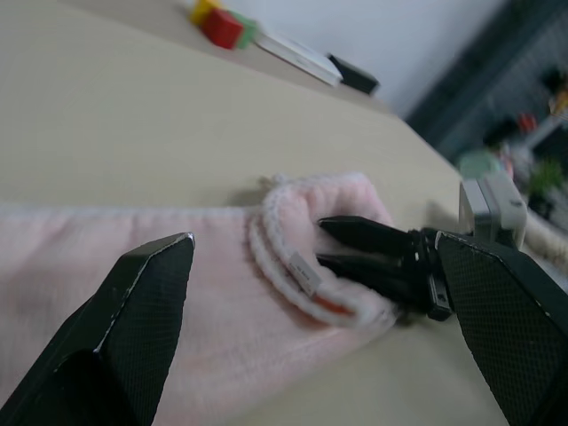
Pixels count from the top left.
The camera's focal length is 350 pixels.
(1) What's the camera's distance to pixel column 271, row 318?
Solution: I'd estimate 19.1 cm.
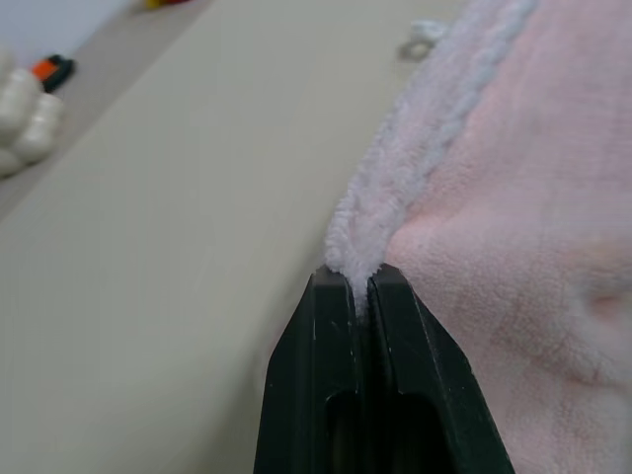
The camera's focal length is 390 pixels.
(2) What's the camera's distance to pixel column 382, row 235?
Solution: I'd estimate 9.3 cm.
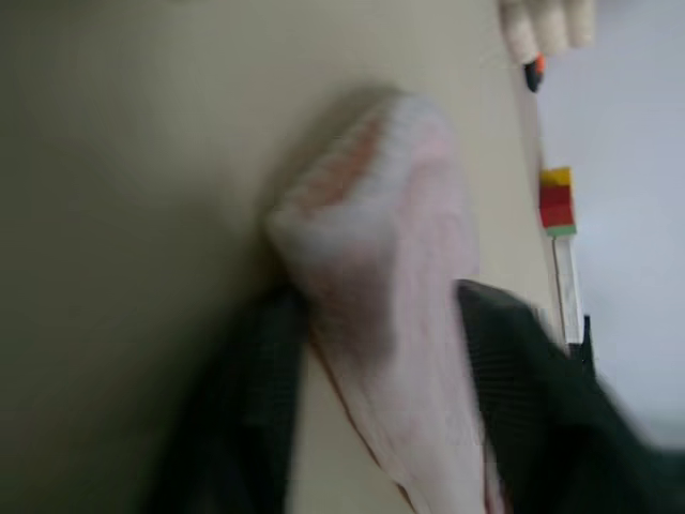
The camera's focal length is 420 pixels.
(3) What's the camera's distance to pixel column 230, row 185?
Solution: I'd estimate 8.1 cm.
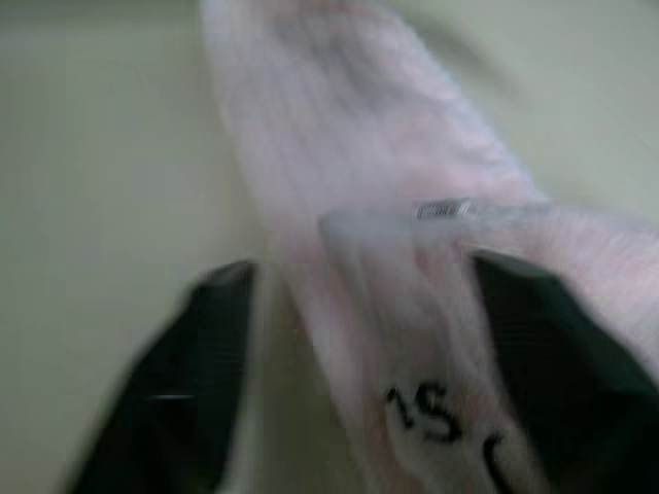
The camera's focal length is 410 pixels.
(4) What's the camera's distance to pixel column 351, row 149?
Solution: I'd estimate 15.2 cm.
